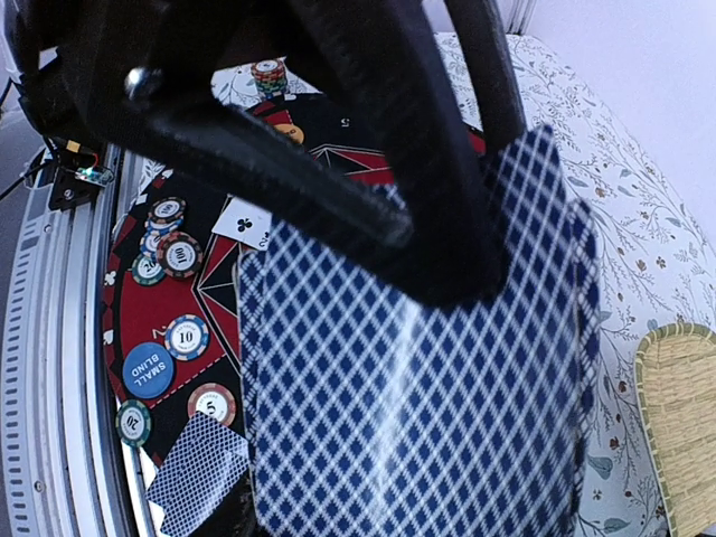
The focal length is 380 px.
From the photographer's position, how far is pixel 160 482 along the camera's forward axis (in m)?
0.220

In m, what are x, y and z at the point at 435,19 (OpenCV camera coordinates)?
(0.141, -0.460, 0.599)

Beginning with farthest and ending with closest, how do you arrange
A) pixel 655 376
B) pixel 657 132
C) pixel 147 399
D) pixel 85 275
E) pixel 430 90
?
pixel 657 132, pixel 85 275, pixel 655 376, pixel 147 399, pixel 430 90

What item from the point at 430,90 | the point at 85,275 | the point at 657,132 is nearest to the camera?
the point at 430,90

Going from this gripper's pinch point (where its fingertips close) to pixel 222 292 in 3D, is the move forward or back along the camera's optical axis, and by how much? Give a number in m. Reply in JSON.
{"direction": "forward", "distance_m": 0.219}

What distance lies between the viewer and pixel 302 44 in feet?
0.289

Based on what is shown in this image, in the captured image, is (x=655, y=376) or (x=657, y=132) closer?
(x=655, y=376)

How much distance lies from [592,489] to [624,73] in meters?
0.587

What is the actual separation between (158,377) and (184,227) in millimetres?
147

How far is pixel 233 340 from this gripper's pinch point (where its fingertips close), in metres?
0.225

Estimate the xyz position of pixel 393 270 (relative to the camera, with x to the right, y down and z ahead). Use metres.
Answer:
(0.006, 0.001, 0.066)

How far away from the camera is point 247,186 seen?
6.4 centimetres

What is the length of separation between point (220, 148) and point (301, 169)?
1.5 cm

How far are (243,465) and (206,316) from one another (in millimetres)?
127

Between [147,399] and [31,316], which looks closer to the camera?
[147,399]

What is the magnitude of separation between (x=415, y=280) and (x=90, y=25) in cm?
7.8

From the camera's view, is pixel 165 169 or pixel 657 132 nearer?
pixel 165 169

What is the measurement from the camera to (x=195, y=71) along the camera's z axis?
5.7 centimetres

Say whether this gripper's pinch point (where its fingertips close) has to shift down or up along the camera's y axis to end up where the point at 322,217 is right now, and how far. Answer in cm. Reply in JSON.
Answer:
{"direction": "up", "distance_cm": 6.1}

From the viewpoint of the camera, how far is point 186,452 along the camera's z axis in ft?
0.772

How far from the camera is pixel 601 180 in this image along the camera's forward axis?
41.5cm

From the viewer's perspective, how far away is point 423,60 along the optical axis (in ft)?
0.145

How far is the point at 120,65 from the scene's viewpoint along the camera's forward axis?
0.051 metres

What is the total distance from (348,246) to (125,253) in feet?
1.128

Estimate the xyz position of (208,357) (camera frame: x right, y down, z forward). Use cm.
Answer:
(-12.2, 7.3, 28.3)

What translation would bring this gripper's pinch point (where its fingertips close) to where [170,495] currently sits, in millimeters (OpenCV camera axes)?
(-140, 114, 126)

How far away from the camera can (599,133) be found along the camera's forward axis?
1.528ft
